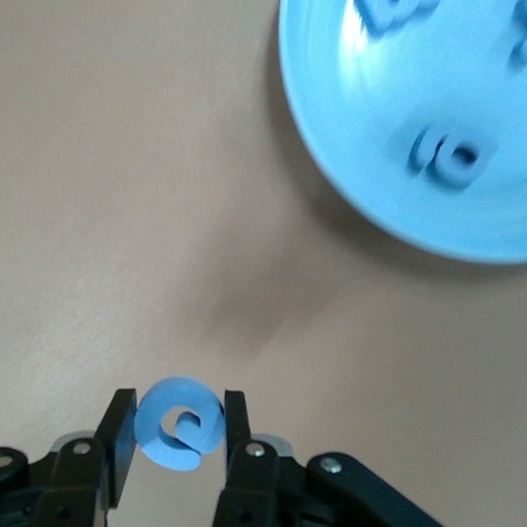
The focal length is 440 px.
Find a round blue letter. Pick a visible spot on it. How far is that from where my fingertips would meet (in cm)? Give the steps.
Where the fingertips would meet: at (178, 427), depth ≈ 16.4 cm
Round blue letter: at (178, 424), depth ≈ 15.0 cm
Forward = object depth - fingertip depth = 15.0 - 16.4 = -1.4 cm
Right of the fingertips ≈ 0.1 cm
Down from the fingertips ≈ -0.6 cm
Total distance = √(forward² + right² + down²) = √((-1.4)² + 0.1² + (-0.6)²) = 1.5 cm
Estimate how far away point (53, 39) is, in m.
0.214
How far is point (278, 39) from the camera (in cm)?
20.8
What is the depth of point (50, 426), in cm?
23.5
